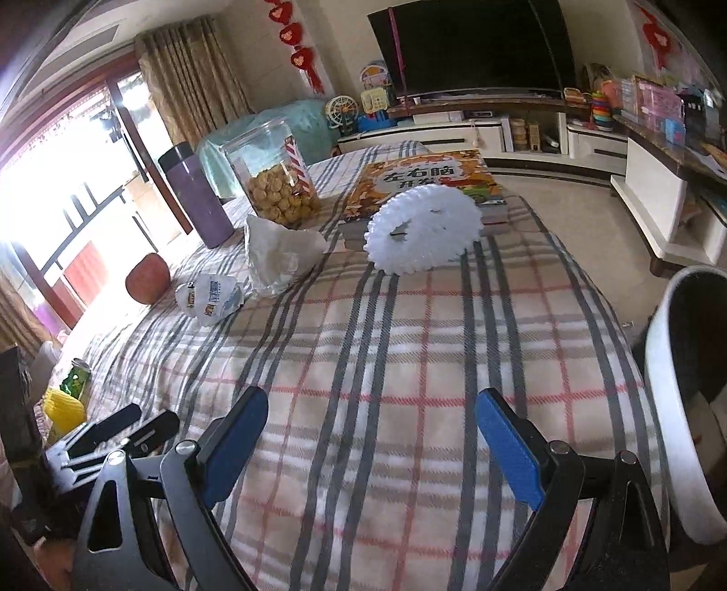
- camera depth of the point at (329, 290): 22.5 cm.
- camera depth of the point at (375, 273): 22.5 cm.
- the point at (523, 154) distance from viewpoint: 124.1 cm.
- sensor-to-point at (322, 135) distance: 165.8 cm.
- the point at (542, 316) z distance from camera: 14.5 cm.
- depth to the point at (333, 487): 12.3 cm.
